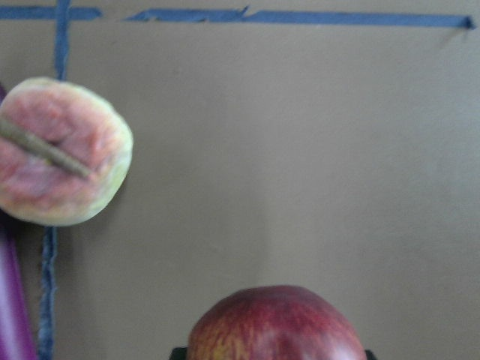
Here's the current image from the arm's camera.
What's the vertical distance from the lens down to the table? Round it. 0.24 meters
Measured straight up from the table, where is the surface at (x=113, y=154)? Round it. 0.05 meters
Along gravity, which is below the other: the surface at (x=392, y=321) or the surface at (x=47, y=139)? the surface at (x=392, y=321)
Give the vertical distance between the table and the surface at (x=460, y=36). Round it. 0.00 meters
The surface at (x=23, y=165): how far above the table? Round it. 0.06 meters
